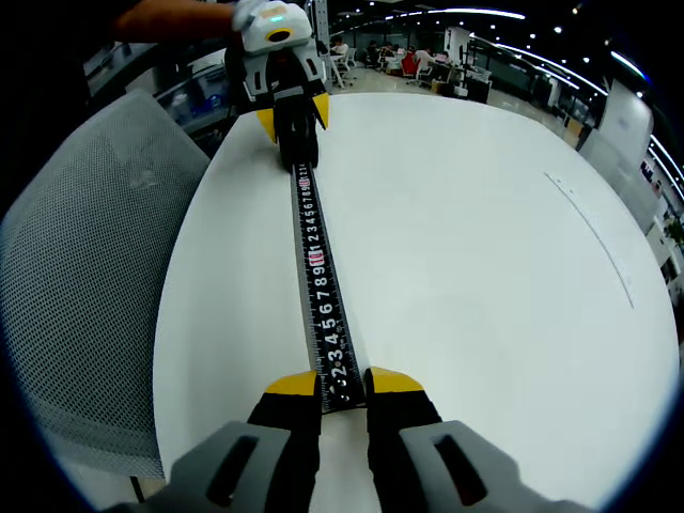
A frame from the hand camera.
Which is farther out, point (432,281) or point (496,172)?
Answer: Point (496,172), I'd say.
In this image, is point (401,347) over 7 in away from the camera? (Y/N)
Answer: N.
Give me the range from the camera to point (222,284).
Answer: Point (222,284) sits about 6.6 in away.
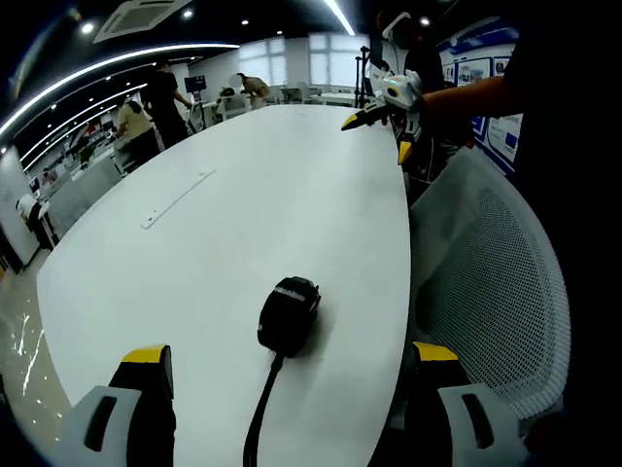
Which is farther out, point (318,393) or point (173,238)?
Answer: Point (173,238), I'd say.
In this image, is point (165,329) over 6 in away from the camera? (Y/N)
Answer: Y.
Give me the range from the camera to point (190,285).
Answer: Point (190,285) sits about 12.2 in away.
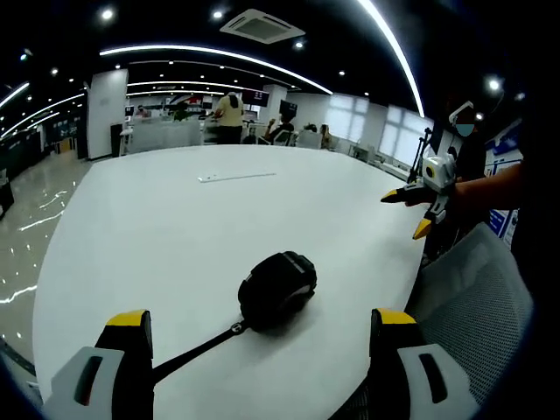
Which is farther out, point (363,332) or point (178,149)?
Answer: Point (178,149), I'd say.
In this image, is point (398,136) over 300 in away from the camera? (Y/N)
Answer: N.
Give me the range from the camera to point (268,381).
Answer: Point (268,381) sits about 5.3 in away.
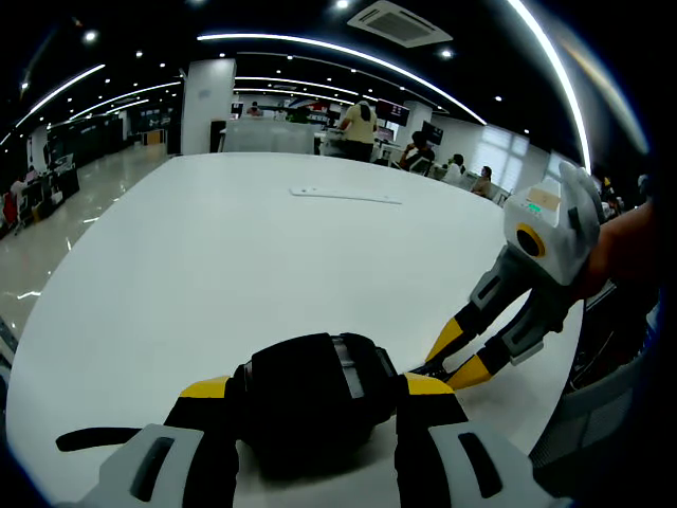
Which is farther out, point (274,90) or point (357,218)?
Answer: Point (274,90), I'd say.
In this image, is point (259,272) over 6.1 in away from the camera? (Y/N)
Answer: Y.
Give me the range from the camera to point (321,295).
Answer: Point (321,295) sits about 9.3 in away.
